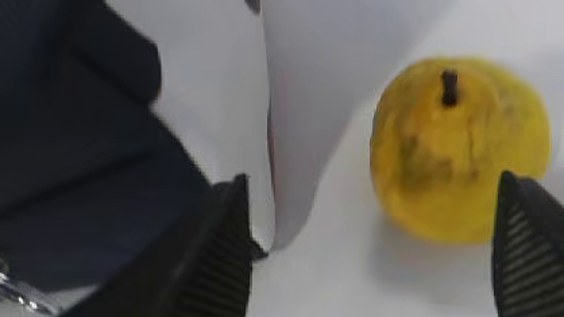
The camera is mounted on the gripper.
The distance separating the pear from the fingertips is 9.5 centimetres.
